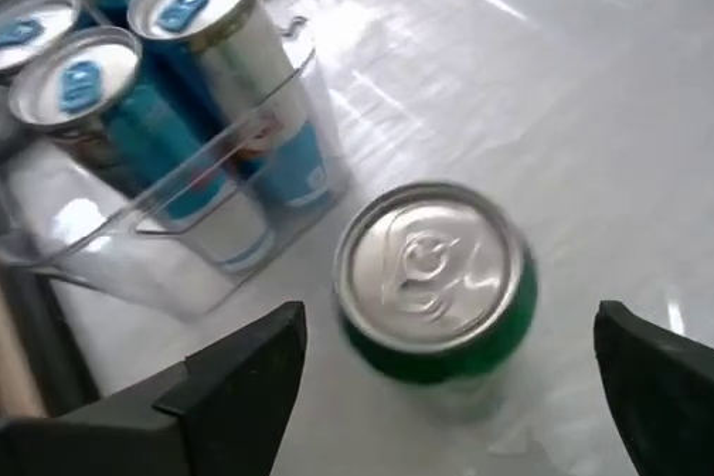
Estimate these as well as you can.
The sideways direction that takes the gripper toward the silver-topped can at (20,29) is left.
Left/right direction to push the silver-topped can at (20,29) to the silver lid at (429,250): right.
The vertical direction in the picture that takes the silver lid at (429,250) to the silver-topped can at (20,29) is up.
